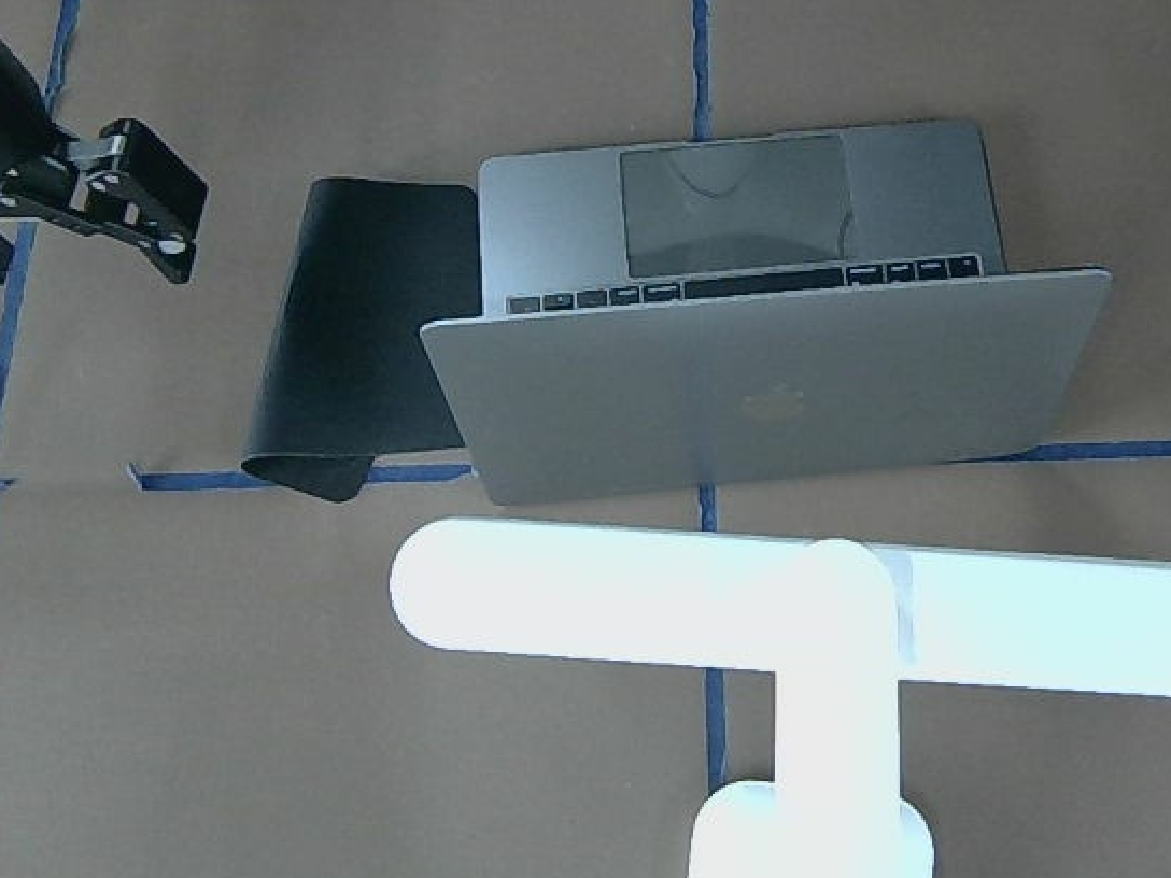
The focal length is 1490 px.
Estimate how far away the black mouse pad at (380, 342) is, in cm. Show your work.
Edge pixels: (339, 505), (420, 179)
Real size ≈ 19.8 cm
Apparent size = √((420 − 339)² + (505 − 179)²) = 336 px
Distance from the camera = focal length × real size ÷ apparent size = 1490 × 19.8 ÷ 336 = 87.8 cm
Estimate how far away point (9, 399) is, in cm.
83.5
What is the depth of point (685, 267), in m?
0.88
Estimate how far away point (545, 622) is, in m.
0.46
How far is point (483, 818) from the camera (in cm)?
75.5
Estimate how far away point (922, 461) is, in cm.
83.9
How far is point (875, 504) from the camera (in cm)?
83.3
